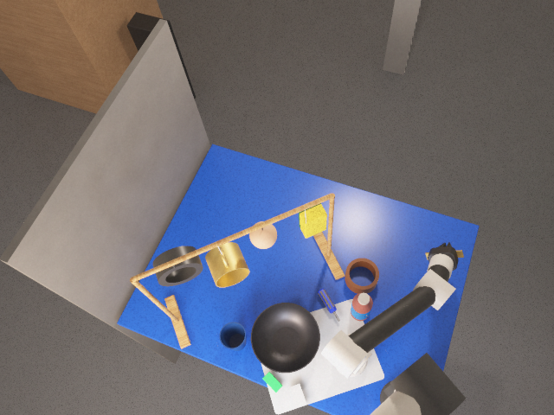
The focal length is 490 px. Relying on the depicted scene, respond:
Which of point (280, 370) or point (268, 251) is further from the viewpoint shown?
point (268, 251)

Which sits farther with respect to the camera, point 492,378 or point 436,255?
point 492,378

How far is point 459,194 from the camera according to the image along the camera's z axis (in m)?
2.398

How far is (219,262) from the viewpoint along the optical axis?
3.936 feet

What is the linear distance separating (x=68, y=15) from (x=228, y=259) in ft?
4.962

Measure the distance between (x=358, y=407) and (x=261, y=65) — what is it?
209.5cm

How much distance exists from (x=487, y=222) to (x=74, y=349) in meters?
2.003

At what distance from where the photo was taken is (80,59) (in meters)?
2.321

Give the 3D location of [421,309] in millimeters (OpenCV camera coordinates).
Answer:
(344, 243, 1159)

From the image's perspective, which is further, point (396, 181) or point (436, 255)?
point (396, 181)

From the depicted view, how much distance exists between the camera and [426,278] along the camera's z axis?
119.4 centimetres

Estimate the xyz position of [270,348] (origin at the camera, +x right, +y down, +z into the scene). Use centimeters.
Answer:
(-1.8, 40.0, 138.1)

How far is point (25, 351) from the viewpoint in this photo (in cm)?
221.0

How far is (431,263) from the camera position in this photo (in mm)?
1274

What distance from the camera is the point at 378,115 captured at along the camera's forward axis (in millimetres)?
2642

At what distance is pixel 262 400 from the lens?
80.49 inches

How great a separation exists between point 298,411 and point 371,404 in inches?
31.37
